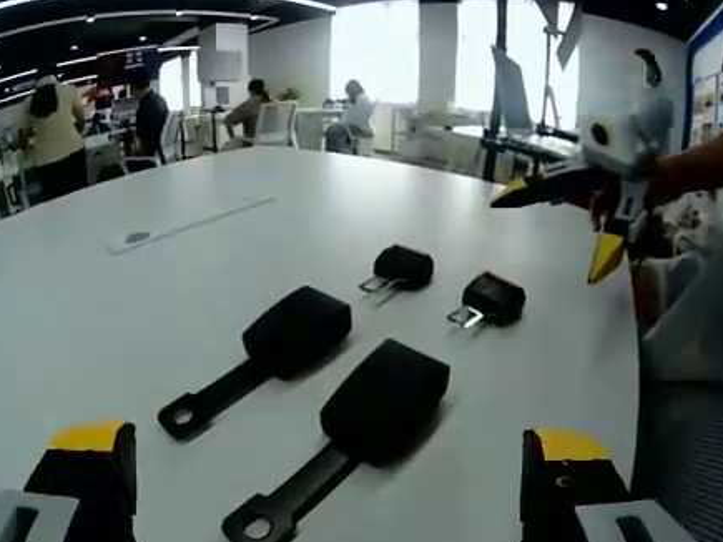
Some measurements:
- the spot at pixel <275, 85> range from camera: 521.9 centimetres
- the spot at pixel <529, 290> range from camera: 35.3 centimetres
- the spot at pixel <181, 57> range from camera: 489.3 centimetres
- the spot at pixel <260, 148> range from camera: 104.4 centimetres
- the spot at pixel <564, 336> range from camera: 28.4 centimetres
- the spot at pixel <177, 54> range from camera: 491.3 centimetres
